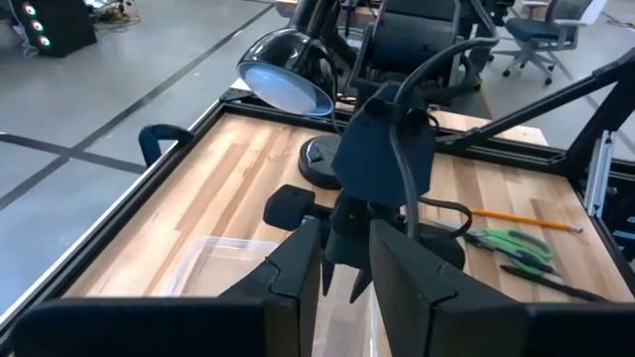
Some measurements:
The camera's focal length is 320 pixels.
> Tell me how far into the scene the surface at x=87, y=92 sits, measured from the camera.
2.435 m
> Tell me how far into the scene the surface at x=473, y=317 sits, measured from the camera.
0.049 m
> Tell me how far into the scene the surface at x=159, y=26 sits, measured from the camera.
3.590 m
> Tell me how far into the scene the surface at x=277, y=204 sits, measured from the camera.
0.305 m
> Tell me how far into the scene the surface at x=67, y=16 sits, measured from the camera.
2.811 m
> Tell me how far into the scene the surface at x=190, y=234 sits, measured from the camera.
0.465 m
